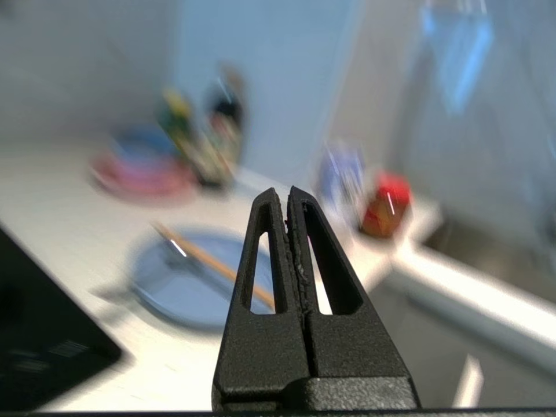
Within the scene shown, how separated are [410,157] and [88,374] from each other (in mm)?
1138

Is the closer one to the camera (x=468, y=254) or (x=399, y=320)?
(x=399, y=320)

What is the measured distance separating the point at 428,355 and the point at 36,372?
0.647 meters

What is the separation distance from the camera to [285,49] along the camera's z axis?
674mm

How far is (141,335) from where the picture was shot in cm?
37.1

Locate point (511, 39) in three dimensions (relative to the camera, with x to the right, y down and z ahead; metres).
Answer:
(0.605, -0.441, 1.021)

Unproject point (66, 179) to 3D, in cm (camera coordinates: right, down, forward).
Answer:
(-38.3, -5.2, 66.4)

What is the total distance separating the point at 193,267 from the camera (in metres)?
0.489

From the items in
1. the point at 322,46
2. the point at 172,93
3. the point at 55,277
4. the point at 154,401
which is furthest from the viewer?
the point at 172,93

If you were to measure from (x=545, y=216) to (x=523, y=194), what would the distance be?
0.256 ft

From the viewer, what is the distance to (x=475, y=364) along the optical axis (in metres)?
0.660

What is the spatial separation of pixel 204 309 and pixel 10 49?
0.527m

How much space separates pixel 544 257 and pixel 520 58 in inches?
20.36

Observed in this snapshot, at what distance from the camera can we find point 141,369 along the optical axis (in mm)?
333

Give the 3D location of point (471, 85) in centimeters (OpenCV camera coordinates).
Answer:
(54.2, -34.6, 109.7)

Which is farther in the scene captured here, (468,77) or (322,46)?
(468,77)

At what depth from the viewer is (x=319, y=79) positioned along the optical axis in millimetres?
652

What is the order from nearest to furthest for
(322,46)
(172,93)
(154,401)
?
(154,401) → (322,46) → (172,93)

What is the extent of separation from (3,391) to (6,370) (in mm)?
21

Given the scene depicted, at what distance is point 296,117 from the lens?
27.39 inches

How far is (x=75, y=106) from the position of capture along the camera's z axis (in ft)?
2.286

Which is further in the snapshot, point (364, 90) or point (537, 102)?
point (537, 102)

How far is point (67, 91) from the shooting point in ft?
2.215
